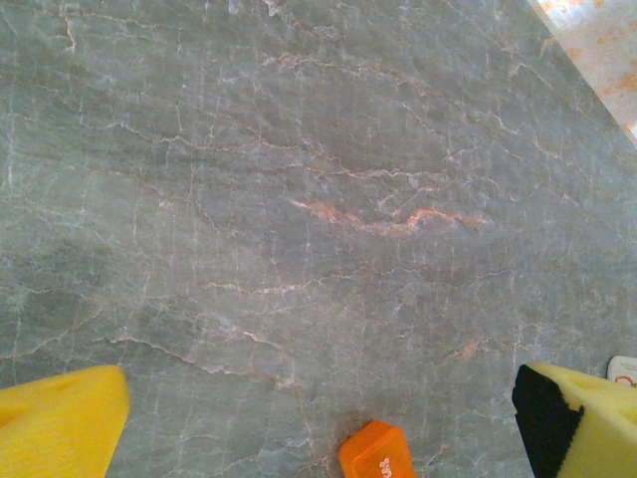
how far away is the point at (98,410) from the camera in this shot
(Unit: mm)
The camera is 78 millimeters from the point at (98,410).
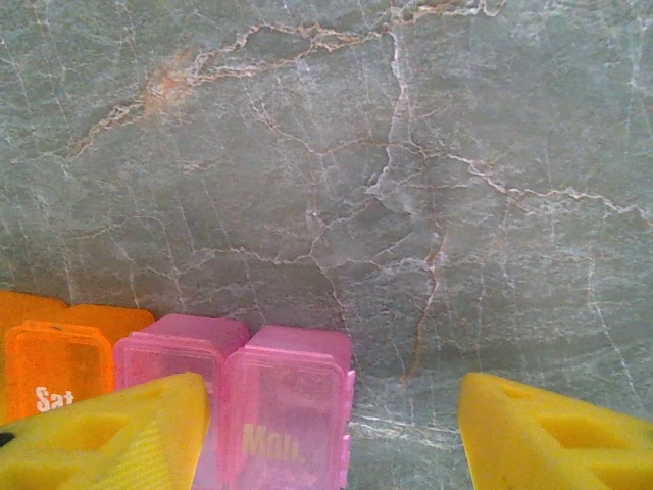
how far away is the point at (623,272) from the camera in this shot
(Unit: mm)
The camera is 97 millimeters from the point at (623,272).
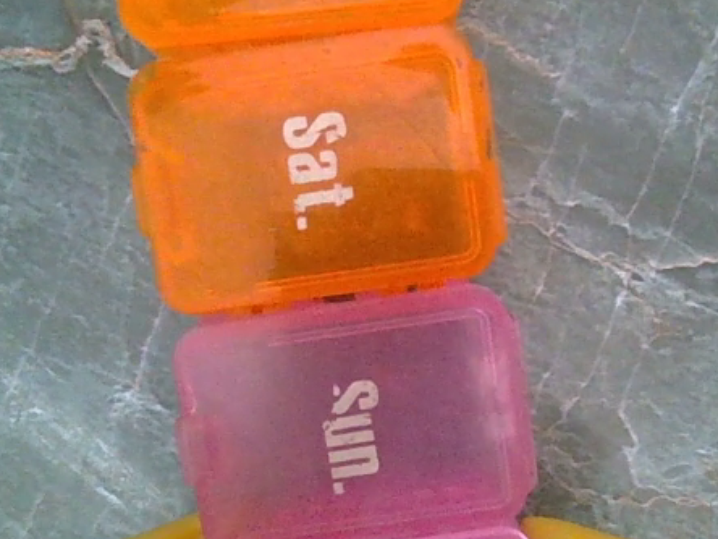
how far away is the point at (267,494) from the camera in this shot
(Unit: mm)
The camera is 70 millimeters from the point at (267,494).
